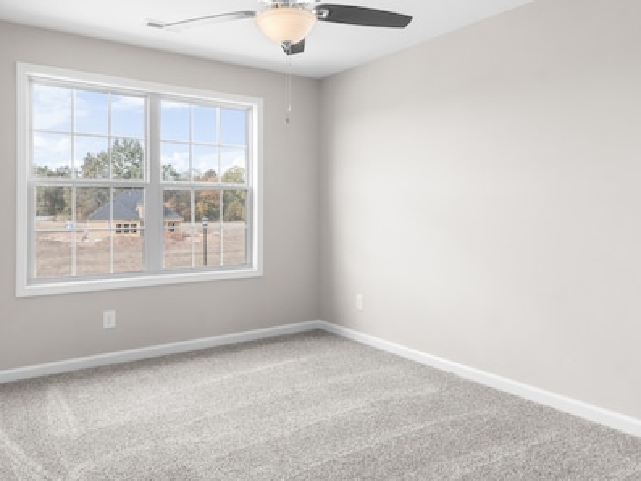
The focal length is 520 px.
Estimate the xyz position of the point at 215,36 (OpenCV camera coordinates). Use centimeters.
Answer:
(-78, -151, 376)

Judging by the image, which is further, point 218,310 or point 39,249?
point 218,310

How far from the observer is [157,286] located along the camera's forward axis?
4.20 meters

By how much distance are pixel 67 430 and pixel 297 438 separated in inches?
49.8

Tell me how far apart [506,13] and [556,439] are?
2.59 metres

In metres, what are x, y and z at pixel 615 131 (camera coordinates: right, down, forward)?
(1.62, -0.60, 2.88)

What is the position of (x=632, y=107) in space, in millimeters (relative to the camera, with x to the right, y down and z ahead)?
(1663, -717, 2803)

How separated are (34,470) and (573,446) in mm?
2626

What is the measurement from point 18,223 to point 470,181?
3.19m

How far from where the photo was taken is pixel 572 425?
9.83ft

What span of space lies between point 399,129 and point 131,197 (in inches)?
88.5

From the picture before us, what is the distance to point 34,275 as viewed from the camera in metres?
3.76

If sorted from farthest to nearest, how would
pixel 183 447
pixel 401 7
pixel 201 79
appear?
pixel 201 79 → pixel 401 7 → pixel 183 447

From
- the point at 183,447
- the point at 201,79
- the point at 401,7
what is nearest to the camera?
the point at 183,447

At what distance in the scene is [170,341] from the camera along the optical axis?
4284 millimetres

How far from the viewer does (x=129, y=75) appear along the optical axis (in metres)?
3.97

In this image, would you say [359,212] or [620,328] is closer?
[620,328]

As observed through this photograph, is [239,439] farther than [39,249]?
No

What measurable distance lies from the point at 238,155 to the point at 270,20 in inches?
97.5

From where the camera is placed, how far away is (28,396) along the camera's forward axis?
3318mm

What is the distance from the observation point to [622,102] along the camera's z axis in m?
2.84

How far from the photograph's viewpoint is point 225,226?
468cm

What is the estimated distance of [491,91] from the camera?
11.6 ft
